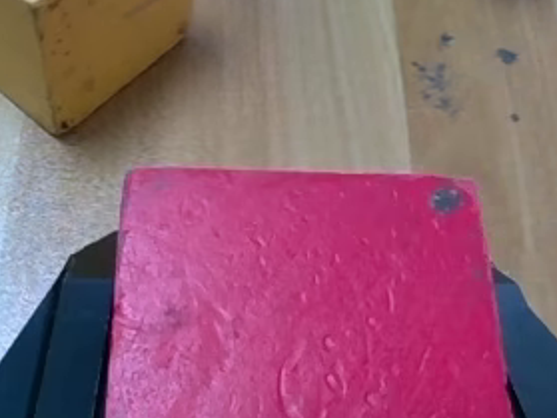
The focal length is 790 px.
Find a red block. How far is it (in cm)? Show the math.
Location: (306, 397)
Edge pixels: (110, 357), (503, 367)
Span in pixels = sqrt((503 - 110)^2 + (367 - 357)^2) = 393 px
Physical span: about 4.1 cm
Distance = focal length * physical span / span in pixels = 790 * 4.1 / 393 = 8.2 cm
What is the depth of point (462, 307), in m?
0.084
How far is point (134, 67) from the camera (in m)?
0.165
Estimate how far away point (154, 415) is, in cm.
7.9
